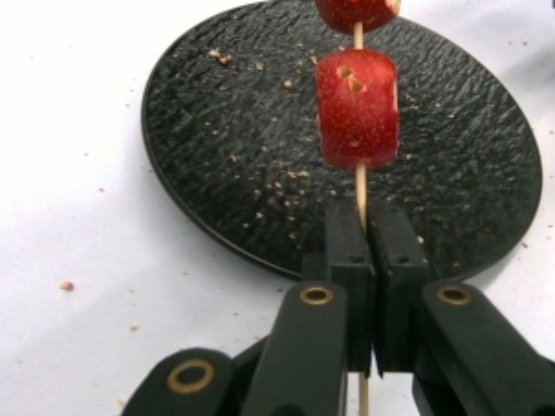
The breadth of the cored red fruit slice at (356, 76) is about 1.8 cm.
